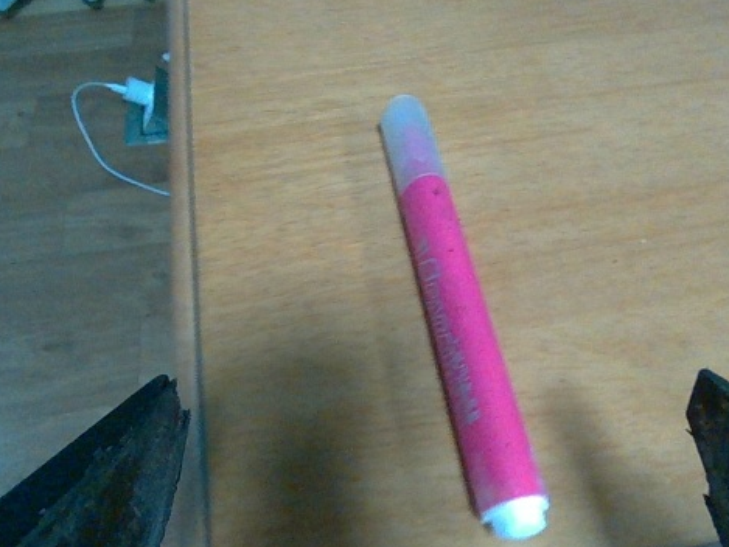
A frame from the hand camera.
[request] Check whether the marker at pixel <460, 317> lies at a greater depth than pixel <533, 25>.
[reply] No
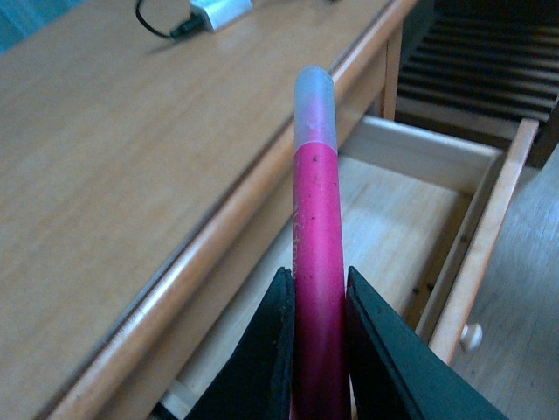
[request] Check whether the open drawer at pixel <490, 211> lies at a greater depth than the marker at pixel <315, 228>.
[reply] Yes
